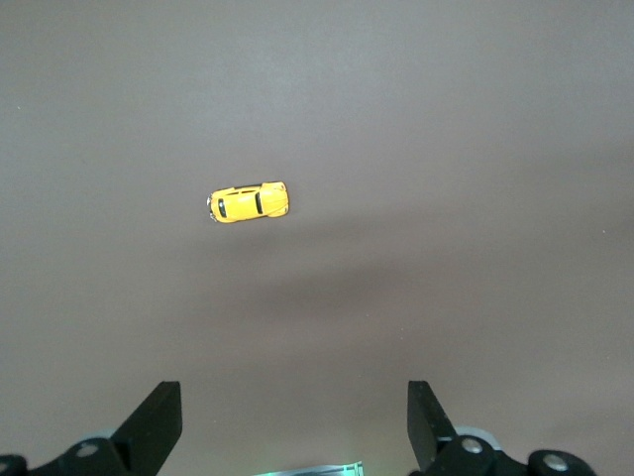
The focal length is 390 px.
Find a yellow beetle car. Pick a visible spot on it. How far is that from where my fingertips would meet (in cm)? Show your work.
Where the fingertips would meet: pixel (295, 387), depth ≈ 16.4 cm
Yellow beetle car: pixel (248, 202), depth ≈ 51.4 cm
Forward = object depth - fingertip depth = 51.4 - 16.4 = 35.0 cm
Right of the fingertips ≈ -8.6 cm
Down from the fingertips ≈ -11.5 cm
Straight-line distance = sqrt(forward^2 + right^2 + down^2) = sqrt(35.0^2 + (-8.6)^2 + (-11.5)^2) = 37.8 cm
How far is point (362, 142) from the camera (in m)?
0.527
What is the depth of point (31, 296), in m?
0.562
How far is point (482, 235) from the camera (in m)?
0.568
